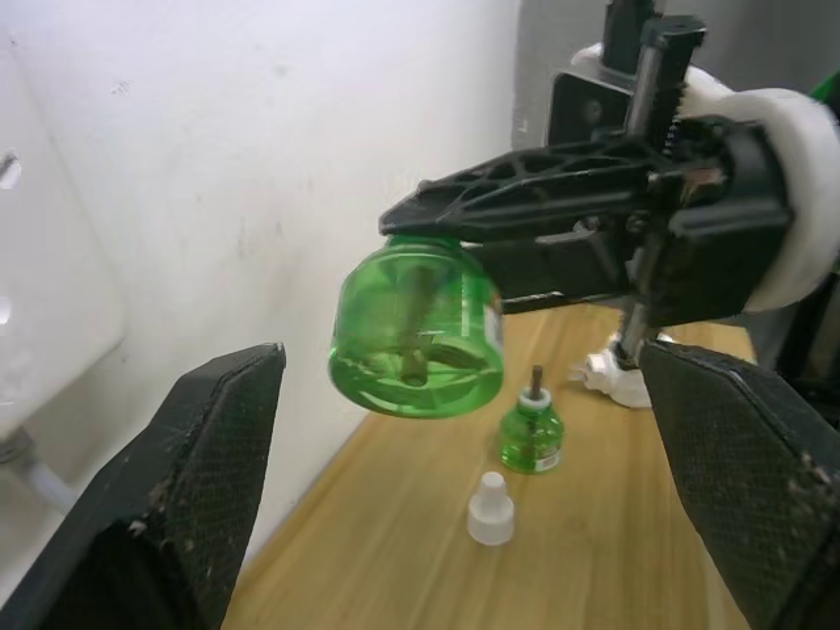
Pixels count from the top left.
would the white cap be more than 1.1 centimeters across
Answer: Yes
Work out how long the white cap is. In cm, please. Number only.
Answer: 4.1
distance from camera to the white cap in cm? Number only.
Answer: 28.5
